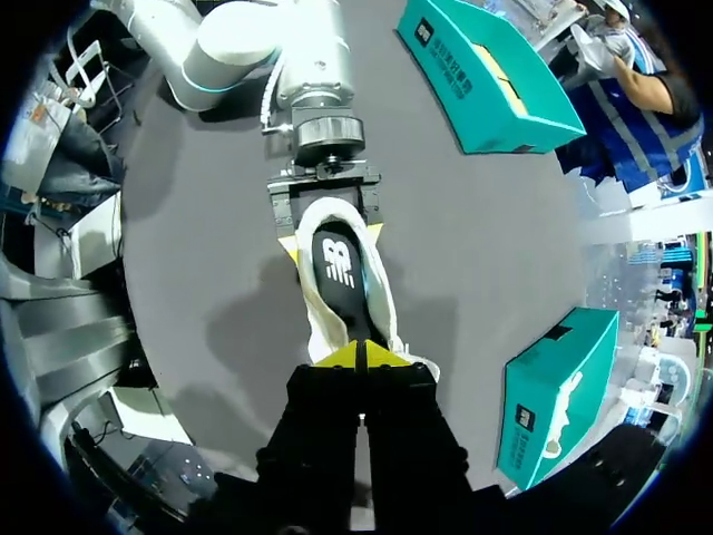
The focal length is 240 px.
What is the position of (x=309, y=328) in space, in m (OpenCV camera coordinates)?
(-0.066, 0.094, 0.301)

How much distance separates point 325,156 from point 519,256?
0.380 m

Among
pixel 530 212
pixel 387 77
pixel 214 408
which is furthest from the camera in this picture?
pixel 530 212

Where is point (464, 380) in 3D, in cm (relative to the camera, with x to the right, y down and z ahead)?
(18.1, 21.1, 33.8)

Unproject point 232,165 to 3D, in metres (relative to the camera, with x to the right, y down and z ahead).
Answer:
(-0.185, -0.135, 0.291)

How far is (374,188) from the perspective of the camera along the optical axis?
0.285 metres

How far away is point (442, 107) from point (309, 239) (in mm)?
363

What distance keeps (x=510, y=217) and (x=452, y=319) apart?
0.722ft

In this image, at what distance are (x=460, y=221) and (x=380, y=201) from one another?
0.135 m

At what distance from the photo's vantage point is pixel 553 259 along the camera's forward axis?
39.1 cm

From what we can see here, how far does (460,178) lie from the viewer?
1.159 feet

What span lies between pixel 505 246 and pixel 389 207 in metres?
0.226

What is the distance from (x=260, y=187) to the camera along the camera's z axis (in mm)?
298

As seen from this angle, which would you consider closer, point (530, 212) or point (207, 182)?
point (207, 182)

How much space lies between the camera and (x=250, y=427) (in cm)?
27.4

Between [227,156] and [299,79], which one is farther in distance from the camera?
[227,156]

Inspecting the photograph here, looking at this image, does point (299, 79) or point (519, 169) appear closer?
point (299, 79)

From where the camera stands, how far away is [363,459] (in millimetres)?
301

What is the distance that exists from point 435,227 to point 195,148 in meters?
0.399

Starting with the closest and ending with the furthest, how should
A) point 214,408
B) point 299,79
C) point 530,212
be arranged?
point 299,79
point 214,408
point 530,212

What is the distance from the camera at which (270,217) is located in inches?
11.76

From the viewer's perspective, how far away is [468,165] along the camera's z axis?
0.358m

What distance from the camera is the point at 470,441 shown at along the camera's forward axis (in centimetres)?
33.9
